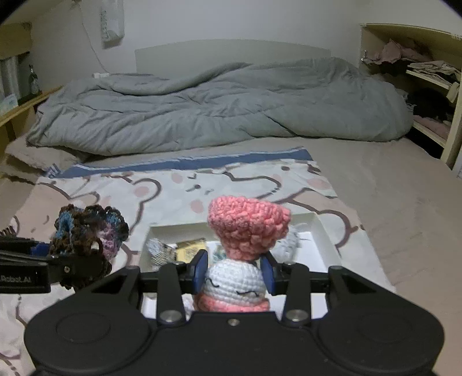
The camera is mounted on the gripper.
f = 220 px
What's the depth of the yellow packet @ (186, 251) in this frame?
about 35.4 cm

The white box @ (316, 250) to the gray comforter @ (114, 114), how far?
about 85.6 cm

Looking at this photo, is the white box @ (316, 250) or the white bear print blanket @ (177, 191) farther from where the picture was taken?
the white bear print blanket

